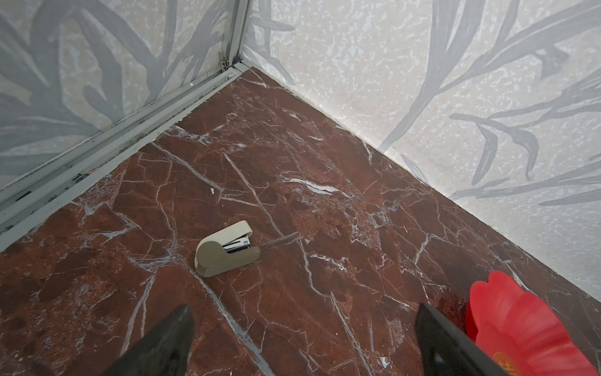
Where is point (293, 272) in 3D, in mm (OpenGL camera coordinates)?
(-9, -95, -290)

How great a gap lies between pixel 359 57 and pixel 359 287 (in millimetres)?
385

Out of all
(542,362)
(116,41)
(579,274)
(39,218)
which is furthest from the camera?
(579,274)

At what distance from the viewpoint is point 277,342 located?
244mm

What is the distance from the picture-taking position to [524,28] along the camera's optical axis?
350mm

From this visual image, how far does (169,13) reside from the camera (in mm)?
335

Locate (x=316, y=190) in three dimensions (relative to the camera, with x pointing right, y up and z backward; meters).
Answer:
(0.026, -0.003, -0.377)

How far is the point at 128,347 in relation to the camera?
0.652 feet

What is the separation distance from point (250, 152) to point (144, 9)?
8.36 inches

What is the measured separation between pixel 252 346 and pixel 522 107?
1.806 ft

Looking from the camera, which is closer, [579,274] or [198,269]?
[198,269]

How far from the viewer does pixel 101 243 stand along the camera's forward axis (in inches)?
8.96

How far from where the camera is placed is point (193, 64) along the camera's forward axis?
44.5 cm

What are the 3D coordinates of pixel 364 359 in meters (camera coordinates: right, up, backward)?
(0.072, -0.180, -0.271)

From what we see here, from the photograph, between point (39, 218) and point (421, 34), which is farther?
point (421, 34)

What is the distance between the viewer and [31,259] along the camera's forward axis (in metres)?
0.20

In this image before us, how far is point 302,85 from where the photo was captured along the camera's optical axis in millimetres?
522

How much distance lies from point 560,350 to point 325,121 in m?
0.51

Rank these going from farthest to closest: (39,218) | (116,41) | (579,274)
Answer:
(579,274) → (116,41) → (39,218)

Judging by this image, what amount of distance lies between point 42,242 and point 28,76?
0.493 feet

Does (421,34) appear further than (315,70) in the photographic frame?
No

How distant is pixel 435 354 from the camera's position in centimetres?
8.0

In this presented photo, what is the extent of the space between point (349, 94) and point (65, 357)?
1.711ft
